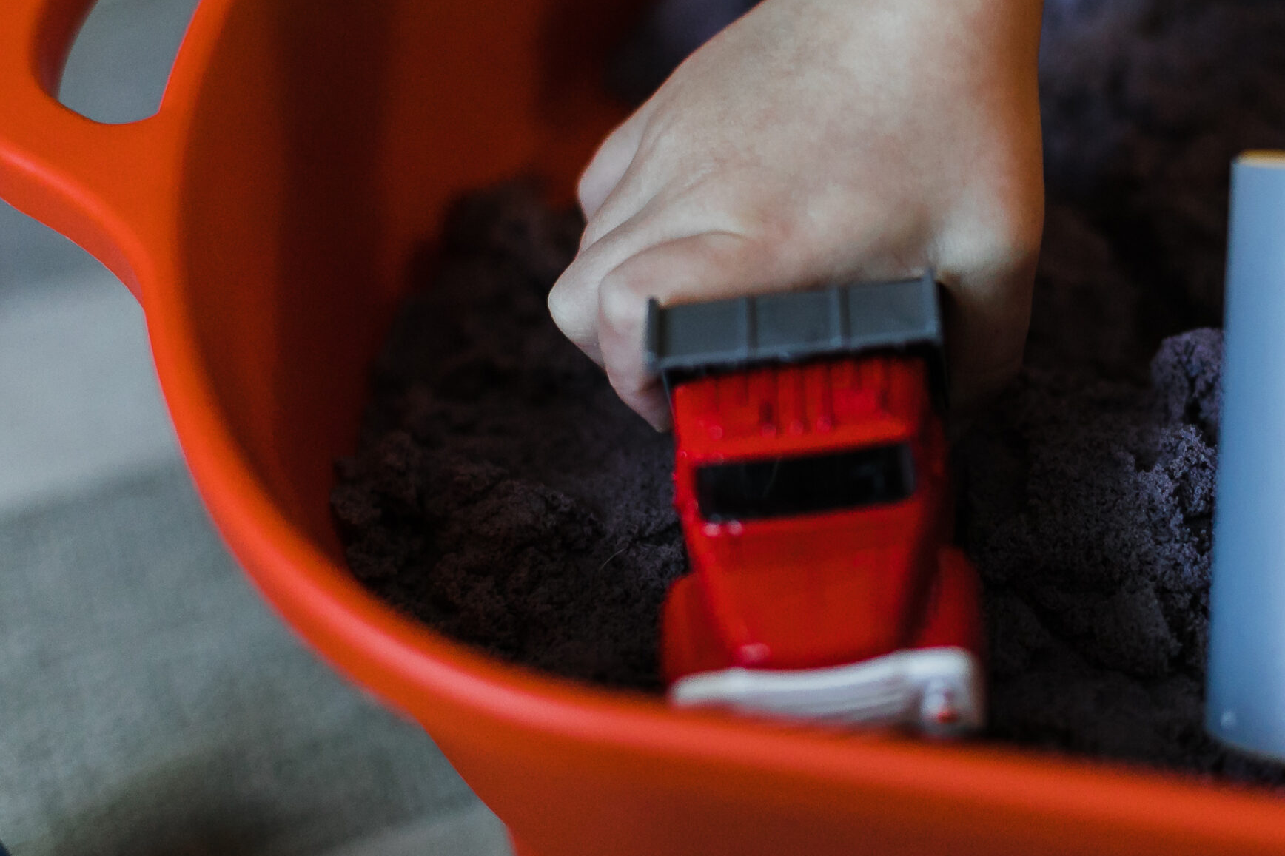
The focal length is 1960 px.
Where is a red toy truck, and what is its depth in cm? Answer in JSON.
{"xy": [817, 513], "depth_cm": 29.3}
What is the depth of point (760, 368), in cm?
30.0
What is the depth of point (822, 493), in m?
0.294
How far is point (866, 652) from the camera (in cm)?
28.5
